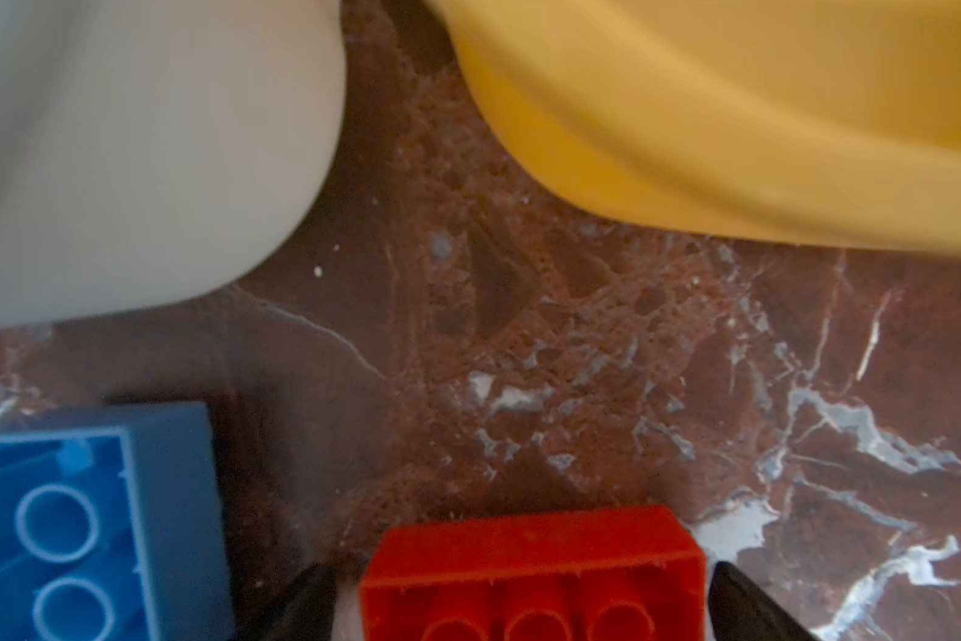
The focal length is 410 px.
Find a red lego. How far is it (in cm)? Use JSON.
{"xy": [528, 619], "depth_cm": 8.1}
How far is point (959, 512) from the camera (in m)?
0.105
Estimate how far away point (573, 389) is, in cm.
9.6
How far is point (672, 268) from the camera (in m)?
0.094
